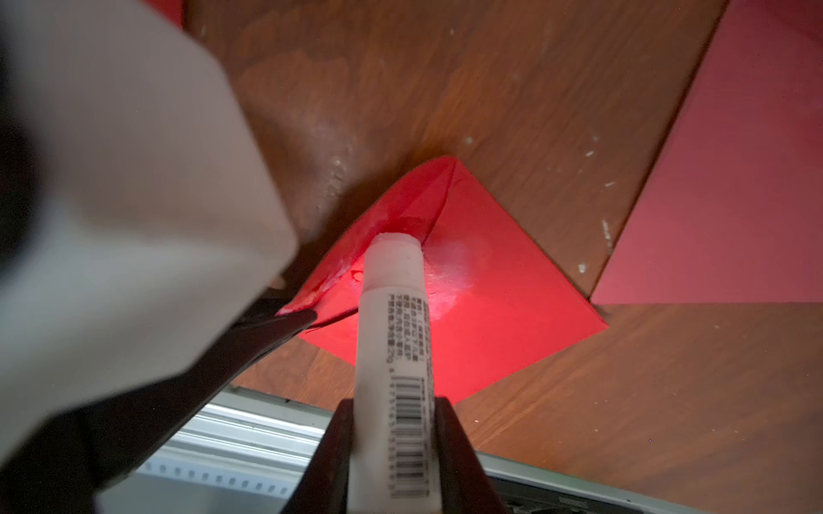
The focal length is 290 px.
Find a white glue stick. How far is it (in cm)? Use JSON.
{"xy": [392, 464], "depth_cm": 6.7}
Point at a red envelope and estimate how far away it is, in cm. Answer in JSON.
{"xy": [510, 313], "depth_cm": 13.8}
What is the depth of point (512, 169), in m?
0.100
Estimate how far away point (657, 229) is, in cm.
11.2
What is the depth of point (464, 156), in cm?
9.8
